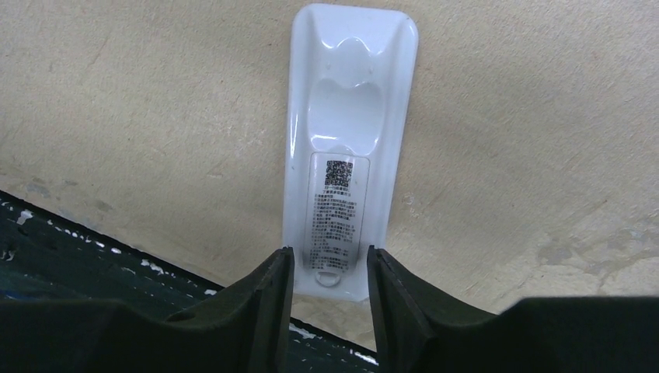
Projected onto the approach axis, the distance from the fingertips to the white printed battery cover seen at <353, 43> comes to 4.1cm.
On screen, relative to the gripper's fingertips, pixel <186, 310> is lower.
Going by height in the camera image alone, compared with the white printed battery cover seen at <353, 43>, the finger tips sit lower.
